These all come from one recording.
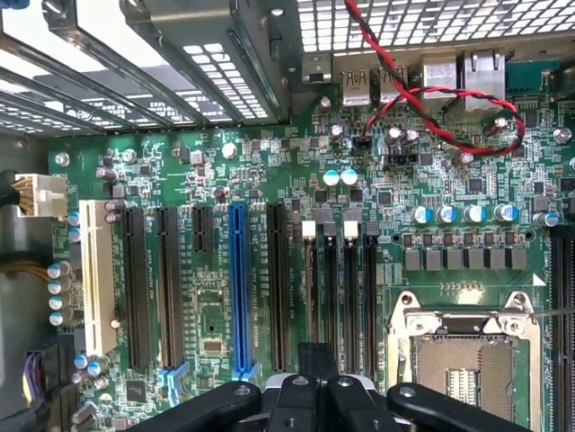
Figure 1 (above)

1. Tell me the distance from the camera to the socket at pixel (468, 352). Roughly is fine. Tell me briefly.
The socket at pixel (468, 352) sits 18 cm from the camera.
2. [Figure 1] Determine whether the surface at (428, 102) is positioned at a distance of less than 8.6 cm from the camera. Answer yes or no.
no
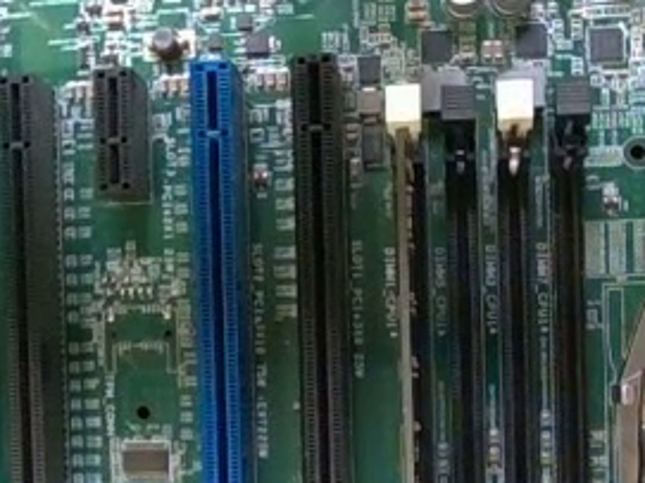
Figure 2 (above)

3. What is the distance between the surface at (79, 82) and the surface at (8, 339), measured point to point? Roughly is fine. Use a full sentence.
The surface at (79, 82) and the surface at (8, 339) sit about 6 cm from each other.
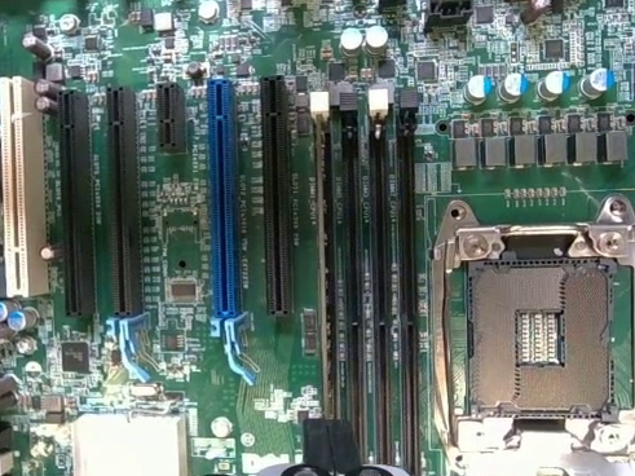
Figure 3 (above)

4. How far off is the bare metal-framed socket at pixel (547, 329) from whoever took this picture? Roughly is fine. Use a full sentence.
The camera's distance to the bare metal-framed socket at pixel (547, 329) comes out to 19 cm.
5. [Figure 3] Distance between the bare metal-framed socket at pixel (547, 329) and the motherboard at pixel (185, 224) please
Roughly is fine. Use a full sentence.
The vector from the bare metal-framed socket at pixel (547, 329) to the motherboard at pixel (185, 224) has a length of 14 cm.
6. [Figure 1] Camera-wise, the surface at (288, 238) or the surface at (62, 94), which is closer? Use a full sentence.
Between the surface at (288, 238) and the surface at (62, 94), the lens is nearest to the surface at (62, 94).
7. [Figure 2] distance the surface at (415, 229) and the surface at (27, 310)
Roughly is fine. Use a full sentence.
As the crow flies, the surface at (415, 229) to the surface at (27, 310) is 8 cm.
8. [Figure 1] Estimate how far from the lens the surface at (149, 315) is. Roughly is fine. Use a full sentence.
The range from the camera to the surface at (149, 315) is 20 cm.
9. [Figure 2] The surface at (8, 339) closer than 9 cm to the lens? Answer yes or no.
no
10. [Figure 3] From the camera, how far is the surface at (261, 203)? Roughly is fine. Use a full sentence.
The camera sees the surface at (261, 203) at a depth of 20 cm.
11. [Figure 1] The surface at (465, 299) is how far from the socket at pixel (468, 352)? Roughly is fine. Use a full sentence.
Going straight from the socket at pixel (468, 352) to the surface at (465, 299) covers 3 cm.
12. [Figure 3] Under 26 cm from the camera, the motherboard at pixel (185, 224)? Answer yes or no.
yes
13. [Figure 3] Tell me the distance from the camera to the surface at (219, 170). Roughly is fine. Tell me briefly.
The surface at (219, 170) is at a depth of 19 cm.
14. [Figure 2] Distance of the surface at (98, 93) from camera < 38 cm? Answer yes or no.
yes
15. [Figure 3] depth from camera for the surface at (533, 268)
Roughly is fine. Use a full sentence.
The estimated depth of the surface at (533, 268) from the camera is 19 cm.
